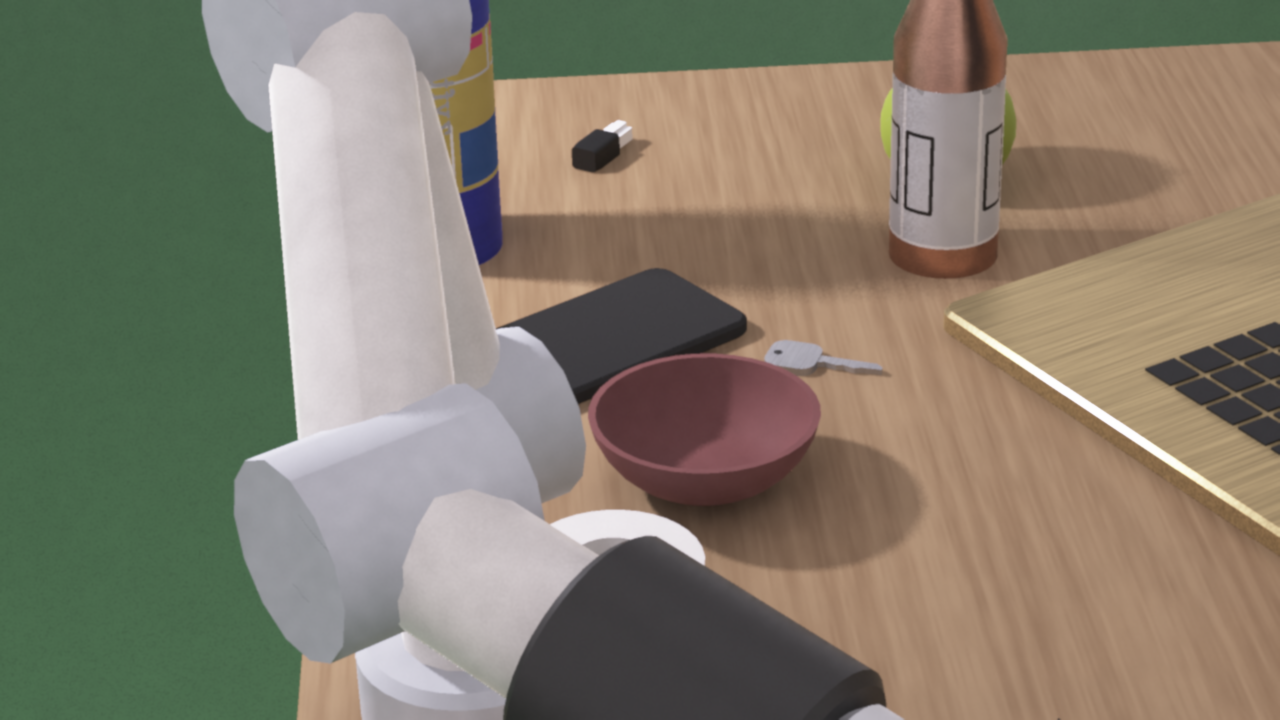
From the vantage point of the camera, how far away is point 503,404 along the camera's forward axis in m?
0.855

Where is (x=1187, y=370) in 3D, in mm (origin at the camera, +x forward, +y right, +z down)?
(1102, 230, 4)

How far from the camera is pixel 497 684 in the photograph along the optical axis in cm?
70.1

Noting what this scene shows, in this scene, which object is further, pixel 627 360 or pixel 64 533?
pixel 64 533

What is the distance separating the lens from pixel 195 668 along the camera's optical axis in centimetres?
204.6

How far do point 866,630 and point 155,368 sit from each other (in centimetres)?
158.5

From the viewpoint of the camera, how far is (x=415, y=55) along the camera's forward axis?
0.837 m

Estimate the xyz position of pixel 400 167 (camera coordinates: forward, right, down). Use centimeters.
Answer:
(78.8, -7.2, -5.8)

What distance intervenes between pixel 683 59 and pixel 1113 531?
2.081 m

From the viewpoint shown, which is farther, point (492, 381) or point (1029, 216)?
point (1029, 216)

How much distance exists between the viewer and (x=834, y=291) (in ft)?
3.930

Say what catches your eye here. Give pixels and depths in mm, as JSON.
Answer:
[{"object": "bowl", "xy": [704, 426], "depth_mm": 1085}]

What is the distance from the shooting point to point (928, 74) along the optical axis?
1.158 metres

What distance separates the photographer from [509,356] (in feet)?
2.843

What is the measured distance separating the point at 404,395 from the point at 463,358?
0.383ft

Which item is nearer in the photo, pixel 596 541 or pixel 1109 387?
pixel 596 541

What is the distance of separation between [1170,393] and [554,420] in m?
0.335

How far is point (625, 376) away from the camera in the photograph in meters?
1.075
